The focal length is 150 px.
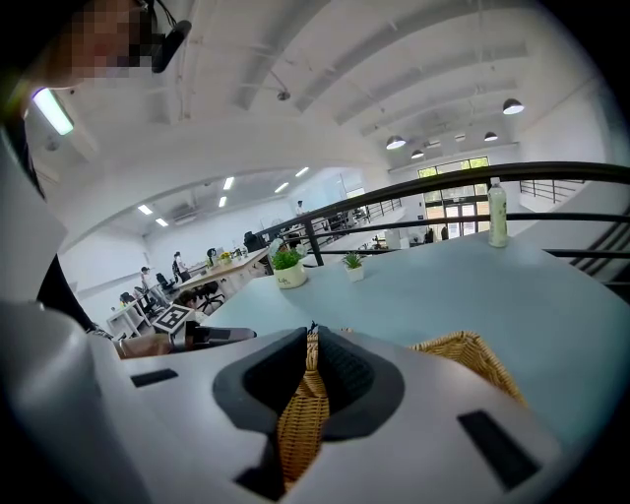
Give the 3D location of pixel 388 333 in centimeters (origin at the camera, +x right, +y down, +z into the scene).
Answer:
(13.2, 13.8, 23.5)

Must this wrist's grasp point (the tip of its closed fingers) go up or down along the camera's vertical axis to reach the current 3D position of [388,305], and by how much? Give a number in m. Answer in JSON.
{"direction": "down", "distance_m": 0.056}

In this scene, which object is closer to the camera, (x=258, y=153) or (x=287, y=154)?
(x=258, y=153)

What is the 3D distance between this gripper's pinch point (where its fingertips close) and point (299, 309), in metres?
0.31

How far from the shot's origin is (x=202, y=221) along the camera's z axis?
4402 millimetres

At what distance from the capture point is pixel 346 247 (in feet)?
12.31

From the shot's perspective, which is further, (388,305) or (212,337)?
(388,305)

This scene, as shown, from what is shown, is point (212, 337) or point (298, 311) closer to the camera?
point (212, 337)

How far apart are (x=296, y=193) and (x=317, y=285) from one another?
586.6 cm

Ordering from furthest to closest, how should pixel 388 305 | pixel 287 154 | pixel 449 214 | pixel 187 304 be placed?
pixel 449 214
pixel 287 154
pixel 187 304
pixel 388 305

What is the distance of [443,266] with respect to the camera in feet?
1.12

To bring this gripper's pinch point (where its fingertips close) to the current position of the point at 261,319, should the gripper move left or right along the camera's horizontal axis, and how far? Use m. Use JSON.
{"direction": "left", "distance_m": 0.152}

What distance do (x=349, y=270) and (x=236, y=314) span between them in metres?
0.42

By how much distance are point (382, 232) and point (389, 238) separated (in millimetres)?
843

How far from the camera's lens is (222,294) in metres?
2.70

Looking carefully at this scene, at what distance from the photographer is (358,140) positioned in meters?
4.27

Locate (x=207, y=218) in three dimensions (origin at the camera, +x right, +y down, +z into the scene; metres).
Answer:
(-3.798, -1.356, 4.504)

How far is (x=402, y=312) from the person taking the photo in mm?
267

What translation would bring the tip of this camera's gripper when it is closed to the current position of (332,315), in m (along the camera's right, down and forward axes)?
(0.048, 0.087, 0.232)

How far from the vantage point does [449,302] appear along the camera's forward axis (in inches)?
9.07

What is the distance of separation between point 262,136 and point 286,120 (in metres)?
0.89

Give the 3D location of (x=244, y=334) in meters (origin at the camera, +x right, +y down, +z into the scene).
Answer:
(-0.120, 0.133, 0.224)

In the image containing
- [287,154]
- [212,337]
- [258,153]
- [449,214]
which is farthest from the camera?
[449,214]

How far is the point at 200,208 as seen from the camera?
4.33 m

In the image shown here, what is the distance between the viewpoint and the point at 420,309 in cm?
25.1

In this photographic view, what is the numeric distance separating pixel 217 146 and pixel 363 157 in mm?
4451

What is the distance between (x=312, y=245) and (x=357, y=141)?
16.133 feet
